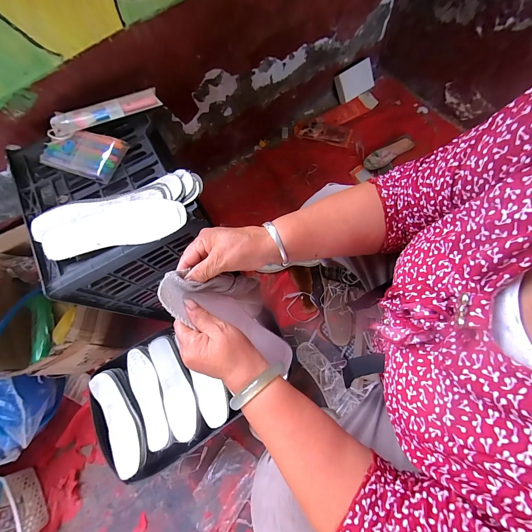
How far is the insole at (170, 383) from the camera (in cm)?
59.0
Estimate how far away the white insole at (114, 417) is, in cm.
58.8
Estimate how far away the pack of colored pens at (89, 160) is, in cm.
46.3
